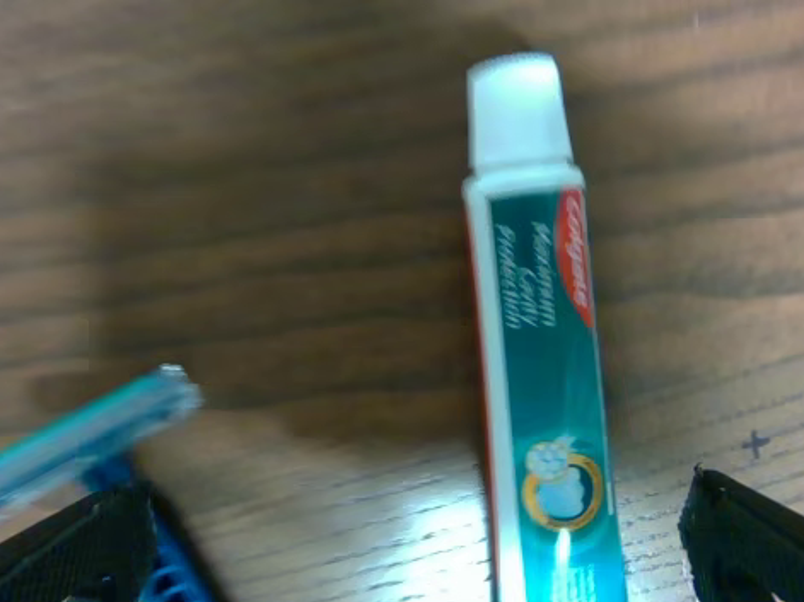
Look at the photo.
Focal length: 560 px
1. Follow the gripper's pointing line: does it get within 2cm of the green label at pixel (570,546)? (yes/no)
no
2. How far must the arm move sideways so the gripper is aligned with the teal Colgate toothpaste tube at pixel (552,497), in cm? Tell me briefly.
2.7cm right.
